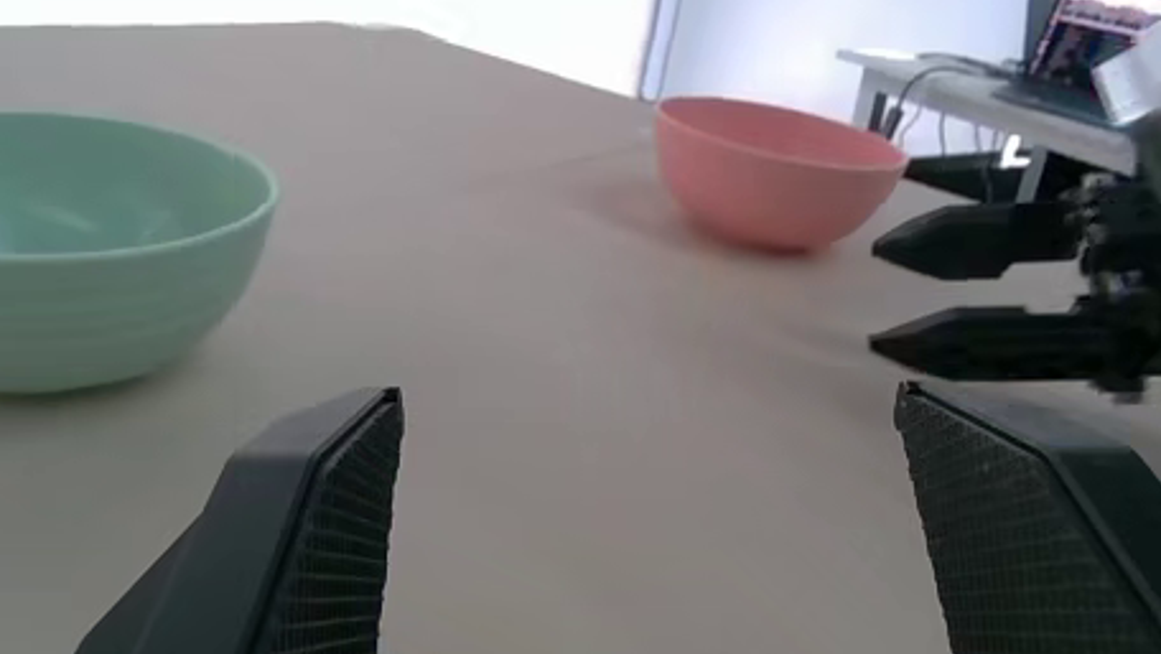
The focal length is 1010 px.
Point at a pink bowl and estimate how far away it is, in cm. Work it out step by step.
Pixel: (777, 171)
Edges: (657, 154), (881, 202)
Apparent span = sqrt((881 - 657)**2 + (202 - 154)**2) = 229 px
Physical span ~ 11.2 cm
Depth = focal length * physical span / apparent span = 1010 * 11.2 / 229 = 49.4 cm
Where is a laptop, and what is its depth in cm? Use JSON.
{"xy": [1111, 13], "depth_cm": 131.1}
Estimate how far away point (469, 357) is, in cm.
35.1
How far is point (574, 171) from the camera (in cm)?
59.6
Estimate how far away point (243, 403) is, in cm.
30.0
